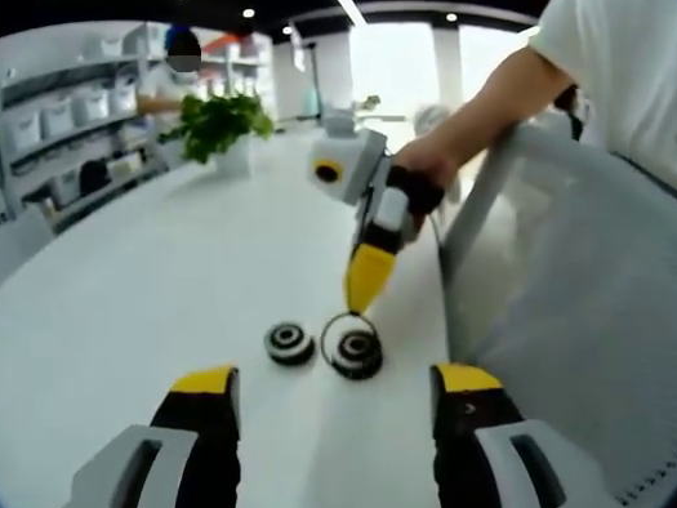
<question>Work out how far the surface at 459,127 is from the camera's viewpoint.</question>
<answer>26.2 centimeters.</answer>
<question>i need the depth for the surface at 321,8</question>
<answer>310.6 centimeters.</answer>
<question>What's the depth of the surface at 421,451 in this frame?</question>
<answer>14.9 centimeters.</answer>
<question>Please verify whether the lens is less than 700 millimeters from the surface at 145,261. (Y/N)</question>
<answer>Y.</answer>
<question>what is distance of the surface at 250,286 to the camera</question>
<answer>32.9 centimeters.</answer>
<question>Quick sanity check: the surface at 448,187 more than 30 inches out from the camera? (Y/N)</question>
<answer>N.</answer>
